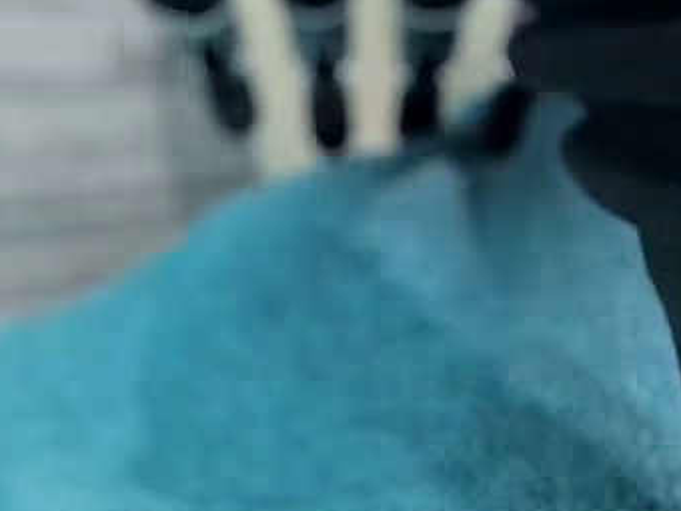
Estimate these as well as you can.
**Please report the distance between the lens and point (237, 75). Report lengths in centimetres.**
From the viewpoint of this photo, point (237, 75) is 14.9cm away.

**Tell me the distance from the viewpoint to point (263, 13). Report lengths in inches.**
From the viewpoint of this photo, point (263, 13) is 7.3in away.

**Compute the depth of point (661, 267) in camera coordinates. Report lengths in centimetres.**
Point (661, 267) lies at roughly 6.9cm from the camera.

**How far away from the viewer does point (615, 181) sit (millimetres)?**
In camera coordinates, point (615, 181) has a depth of 66mm.

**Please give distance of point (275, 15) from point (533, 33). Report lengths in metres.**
The Euclidean distance from point (275, 15) to point (533, 33) measures 0.130m.

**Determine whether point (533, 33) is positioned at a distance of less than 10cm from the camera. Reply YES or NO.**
YES

